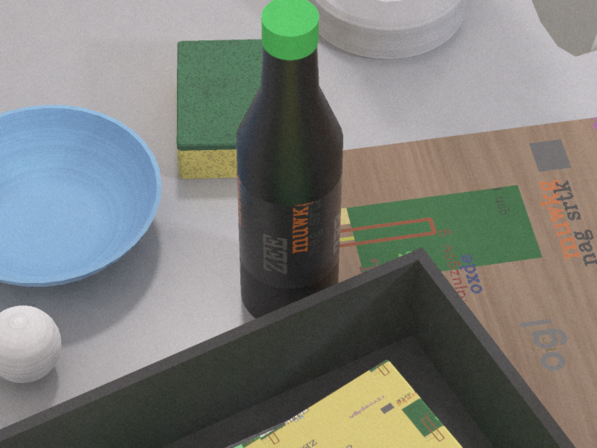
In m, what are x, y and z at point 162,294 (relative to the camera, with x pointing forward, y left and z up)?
(1.130, 0.084, -0.043)

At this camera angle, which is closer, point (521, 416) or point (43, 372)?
point (521, 416)

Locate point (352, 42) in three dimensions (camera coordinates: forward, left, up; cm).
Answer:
(125.3, -3.7, 12.4)

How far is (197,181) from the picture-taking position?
3.903ft

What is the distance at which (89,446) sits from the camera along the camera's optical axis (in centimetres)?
101.5

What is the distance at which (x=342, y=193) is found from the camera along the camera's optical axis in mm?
1182

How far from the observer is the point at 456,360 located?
3.462 feet

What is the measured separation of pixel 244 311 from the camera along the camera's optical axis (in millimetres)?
1122

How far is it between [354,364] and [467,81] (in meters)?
0.253

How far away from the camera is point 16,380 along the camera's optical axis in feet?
3.503

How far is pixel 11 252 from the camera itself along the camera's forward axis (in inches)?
45.10

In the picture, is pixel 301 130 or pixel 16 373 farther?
pixel 16 373

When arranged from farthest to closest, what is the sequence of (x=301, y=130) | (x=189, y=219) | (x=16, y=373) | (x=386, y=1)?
(x=386, y=1) > (x=189, y=219) > (x=16, y=373) > (x=301, y=130)

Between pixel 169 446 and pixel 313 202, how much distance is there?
0.164m

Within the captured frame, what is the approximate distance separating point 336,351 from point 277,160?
0.136 metres

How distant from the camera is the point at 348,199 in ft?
3.866

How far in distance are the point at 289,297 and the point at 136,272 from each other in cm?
11.1

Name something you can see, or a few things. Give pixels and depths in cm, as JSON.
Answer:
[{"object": "bowl", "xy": [71, 193], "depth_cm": 117.7}, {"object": "ball", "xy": [27, 344], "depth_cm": 105.5}]
